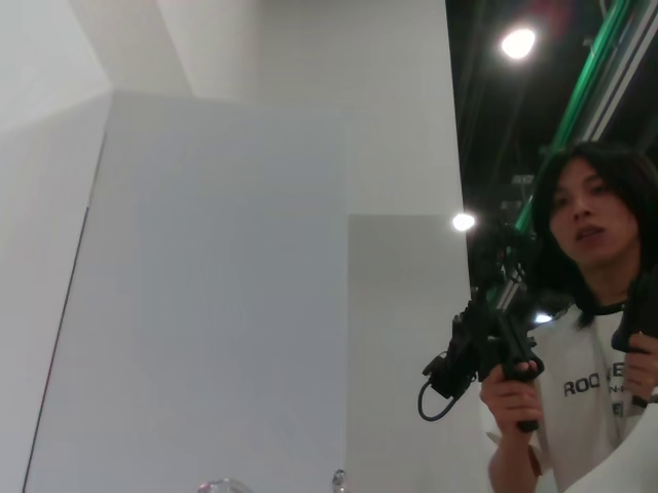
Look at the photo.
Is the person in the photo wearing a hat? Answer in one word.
No
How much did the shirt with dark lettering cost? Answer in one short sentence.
I can't tell the shirt's price from the photo.
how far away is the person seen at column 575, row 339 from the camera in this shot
It's about 3.6 ft away.
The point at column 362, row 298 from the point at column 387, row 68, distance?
I get 3.1 ft.
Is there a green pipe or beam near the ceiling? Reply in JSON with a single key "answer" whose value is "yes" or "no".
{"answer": "yes"}
